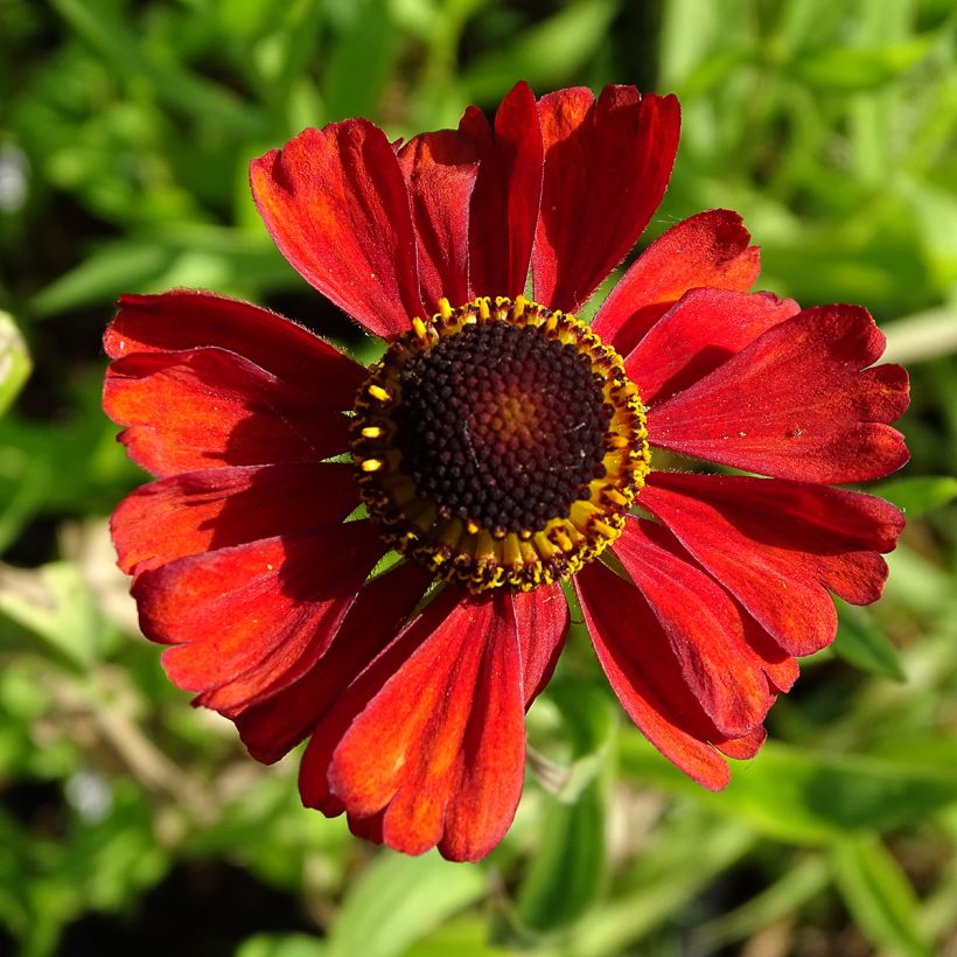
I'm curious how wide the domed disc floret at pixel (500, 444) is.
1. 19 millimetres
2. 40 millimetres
1

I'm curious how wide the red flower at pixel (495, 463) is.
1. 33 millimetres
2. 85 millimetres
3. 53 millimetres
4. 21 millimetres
3

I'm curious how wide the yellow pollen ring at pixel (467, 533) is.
20 millimetres

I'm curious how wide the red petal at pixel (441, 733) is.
13 millimetres

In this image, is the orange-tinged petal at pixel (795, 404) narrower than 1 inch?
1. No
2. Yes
2

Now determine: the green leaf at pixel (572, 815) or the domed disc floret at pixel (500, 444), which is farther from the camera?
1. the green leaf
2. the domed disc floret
1

